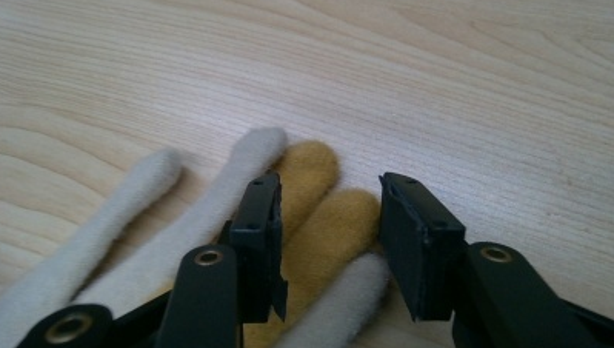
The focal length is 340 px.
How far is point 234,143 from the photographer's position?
138 millimetres

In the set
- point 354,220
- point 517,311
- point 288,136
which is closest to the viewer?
point 517,311

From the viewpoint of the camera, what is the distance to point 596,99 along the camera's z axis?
12.7 cm

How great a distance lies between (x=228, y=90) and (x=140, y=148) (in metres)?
0.046

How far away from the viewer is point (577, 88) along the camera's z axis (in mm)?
129

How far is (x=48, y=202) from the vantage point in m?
0.138

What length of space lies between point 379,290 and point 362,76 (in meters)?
0.086

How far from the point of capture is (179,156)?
13.9cm

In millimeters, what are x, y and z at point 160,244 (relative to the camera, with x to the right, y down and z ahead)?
(-55, 26, 125)

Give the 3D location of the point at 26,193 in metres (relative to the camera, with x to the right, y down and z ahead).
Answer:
(-0.121, 0.008, 0.141)

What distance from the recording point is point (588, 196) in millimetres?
114

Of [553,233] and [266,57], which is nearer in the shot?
[553,233]

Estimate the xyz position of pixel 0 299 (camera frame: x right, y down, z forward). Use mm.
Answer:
(-115, 47, 122)

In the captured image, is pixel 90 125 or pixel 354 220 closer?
pixel 354 220

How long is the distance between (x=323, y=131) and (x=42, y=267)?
0.120 m

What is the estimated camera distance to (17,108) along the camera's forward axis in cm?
16.1

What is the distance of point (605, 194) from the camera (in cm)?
11.4

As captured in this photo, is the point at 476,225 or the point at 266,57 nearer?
the point at 476,225

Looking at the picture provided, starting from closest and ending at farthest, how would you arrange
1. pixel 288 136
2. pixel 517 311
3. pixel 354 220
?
1. pixel 517 311
2. pixel 354 220
3. pixel 288 136

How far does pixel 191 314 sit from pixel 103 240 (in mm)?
97

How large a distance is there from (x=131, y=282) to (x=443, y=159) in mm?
123

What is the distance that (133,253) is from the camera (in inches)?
4.94

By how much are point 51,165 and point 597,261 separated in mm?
211
